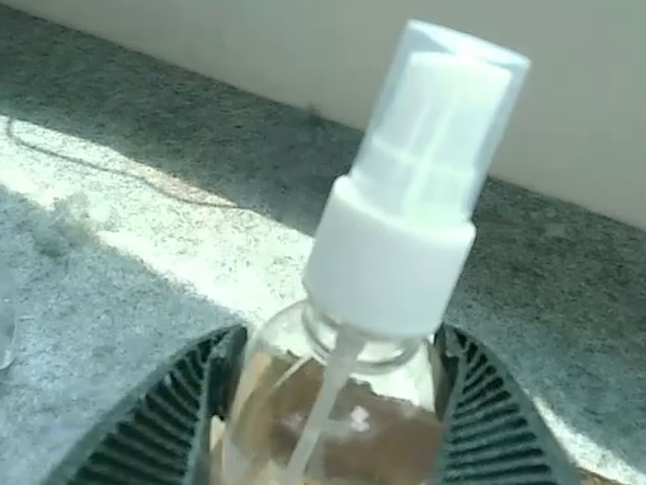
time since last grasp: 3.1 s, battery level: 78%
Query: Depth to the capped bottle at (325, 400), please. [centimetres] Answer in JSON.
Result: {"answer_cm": 9.0}
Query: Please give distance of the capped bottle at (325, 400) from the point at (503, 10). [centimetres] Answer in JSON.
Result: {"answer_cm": 24.9}
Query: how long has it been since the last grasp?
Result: 3.1 s
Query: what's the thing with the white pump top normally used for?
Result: spraying liquid
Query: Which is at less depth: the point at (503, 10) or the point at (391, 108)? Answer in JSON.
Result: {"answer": "point at (391, 108)"}
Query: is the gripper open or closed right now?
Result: closed around a bottle
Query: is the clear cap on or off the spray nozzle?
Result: the clear cap is on over the nozzle.
